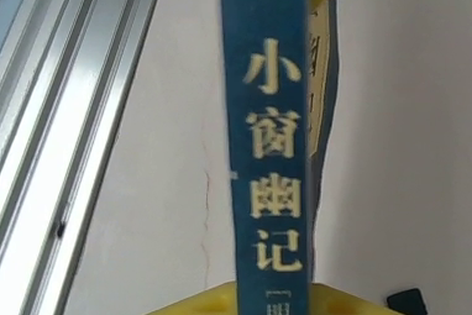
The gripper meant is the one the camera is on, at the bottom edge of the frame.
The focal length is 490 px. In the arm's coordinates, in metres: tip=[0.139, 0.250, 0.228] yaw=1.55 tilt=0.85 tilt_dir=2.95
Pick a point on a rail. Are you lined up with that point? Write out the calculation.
Rail: pixel (17, 83)
Going straight down, the gripper lands at: (212, 314)
Error right in the picture ≈ -0.138 m
Error up in the picture ≈ 0.143 m
Picture right, in the arm's axes = (cos(yaw), sin(yaw)) = (cos(1.55), sin(1.55)) = (0.021, 1.000)
Picture up, in the arm's axes = (-sin(yaw), cos(yaw)) = (-1.000, 0.021)
Move = error right * picture right + error up * picture up = -0.138 * (0.021, 1.000) + 0.143 * (-1.000, 0.021) = (-0.146, -0.135) m
Goal = tip + move = (0.139, 0.250) + (-0.146, -0.135) = (-0.007, 0.115) m
Distance to move = sqrt((-0.146)^2 + (-0.135)^2) = 0.199 m
Lined up (within 0.02 m)? 0.199 >= 0.02, so no
